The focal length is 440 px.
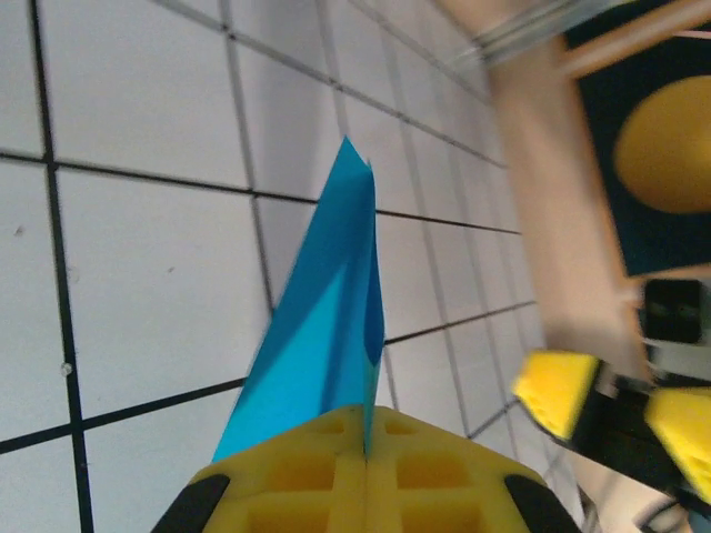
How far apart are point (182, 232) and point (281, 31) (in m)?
0.17

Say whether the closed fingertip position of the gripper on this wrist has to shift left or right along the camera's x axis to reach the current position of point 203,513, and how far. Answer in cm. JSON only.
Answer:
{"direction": "left", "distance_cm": 2.1}

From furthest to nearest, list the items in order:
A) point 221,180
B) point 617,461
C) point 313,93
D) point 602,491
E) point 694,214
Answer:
point 602,491
point 694,214
point 313,93
point 617,461
point 221,180

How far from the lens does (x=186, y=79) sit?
228mm

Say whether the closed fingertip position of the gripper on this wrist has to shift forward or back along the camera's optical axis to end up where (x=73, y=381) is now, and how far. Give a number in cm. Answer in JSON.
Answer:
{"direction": "forward", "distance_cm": 6.5}

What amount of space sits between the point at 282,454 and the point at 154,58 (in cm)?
21.5

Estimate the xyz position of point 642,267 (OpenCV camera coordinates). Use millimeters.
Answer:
(402, -3, 606)

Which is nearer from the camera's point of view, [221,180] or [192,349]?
[192,349]

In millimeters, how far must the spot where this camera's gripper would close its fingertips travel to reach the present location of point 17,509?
126

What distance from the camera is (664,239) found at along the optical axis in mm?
592

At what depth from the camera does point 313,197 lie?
289 millimetres

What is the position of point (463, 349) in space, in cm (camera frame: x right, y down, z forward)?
(10.4, 7.5, 41.4)

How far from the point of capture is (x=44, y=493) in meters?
0.15

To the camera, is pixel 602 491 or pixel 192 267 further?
pixel 602 491

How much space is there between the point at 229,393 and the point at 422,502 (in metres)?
0.17

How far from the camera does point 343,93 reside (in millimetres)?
345

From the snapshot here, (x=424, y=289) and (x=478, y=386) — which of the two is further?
(x=478, y=386)

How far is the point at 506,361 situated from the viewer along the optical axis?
490 mm

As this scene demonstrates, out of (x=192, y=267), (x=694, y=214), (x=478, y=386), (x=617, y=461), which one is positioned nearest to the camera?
(x=192, y=267)

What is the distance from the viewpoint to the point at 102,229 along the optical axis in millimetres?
178

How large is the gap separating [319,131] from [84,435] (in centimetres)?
23.0

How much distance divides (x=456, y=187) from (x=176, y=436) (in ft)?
1.28

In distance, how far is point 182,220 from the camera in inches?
8.22

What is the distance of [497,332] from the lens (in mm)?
487

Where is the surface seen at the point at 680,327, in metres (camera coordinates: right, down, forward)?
(0.201, 0.036, 0.267)

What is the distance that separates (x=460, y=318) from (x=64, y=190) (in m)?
0.34

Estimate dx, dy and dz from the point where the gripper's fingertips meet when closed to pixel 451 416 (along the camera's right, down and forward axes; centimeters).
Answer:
(8.1, 9.0, 27.5)
